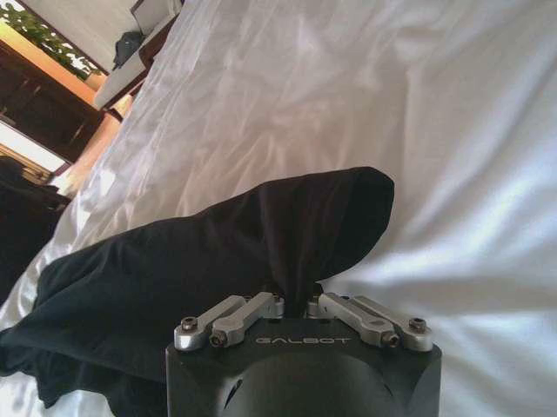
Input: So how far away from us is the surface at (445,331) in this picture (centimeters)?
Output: 17.5
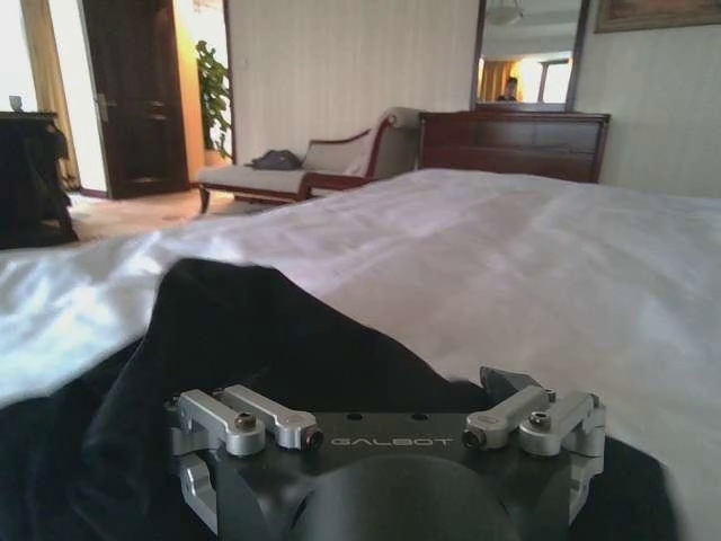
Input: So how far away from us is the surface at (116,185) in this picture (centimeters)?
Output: 430.1
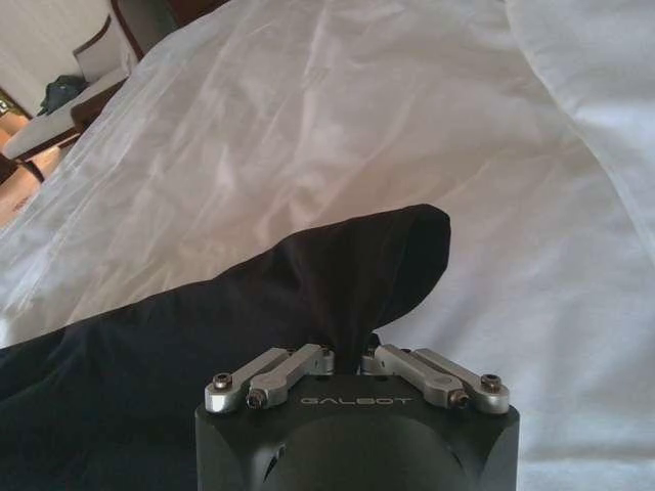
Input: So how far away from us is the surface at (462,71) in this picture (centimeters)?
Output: 42.1
